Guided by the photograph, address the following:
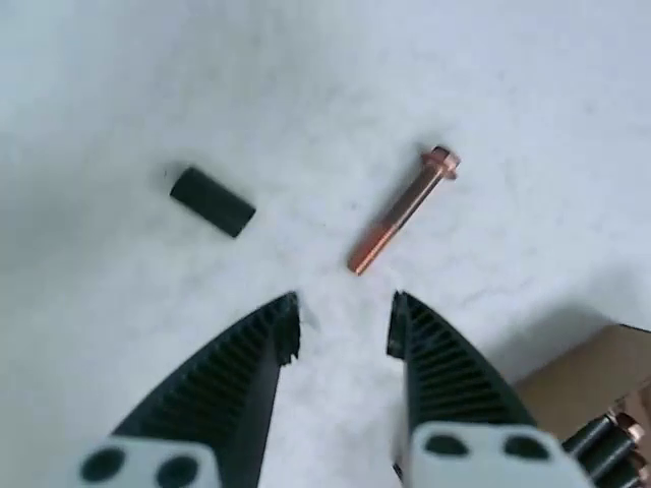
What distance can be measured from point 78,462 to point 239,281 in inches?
5.84

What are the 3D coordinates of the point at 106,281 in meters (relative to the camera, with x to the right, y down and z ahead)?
(-0.103, 0.017, 0.208)

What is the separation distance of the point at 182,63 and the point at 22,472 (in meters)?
0.198

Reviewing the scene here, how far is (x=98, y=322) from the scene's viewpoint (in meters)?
0.208

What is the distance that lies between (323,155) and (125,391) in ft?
0.474

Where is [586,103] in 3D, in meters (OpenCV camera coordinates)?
(0.138, -0.077, 0.252)

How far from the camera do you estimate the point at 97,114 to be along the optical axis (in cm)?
20.4

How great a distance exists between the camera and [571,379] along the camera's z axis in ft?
0.747

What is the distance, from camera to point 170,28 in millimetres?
208

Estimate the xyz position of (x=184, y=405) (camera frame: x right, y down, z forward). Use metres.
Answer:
(-0.030, 0.032, 0.091)

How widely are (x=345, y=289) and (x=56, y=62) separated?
0.165 m

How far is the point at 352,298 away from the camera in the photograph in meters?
0.230

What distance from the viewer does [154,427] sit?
3.31 inches

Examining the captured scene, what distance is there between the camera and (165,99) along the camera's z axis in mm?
210

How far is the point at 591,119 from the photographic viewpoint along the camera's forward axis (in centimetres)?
25.2

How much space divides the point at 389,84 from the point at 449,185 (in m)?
0.060

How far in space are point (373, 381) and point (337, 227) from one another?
0.267 feet

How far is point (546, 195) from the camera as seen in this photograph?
24.8 cm
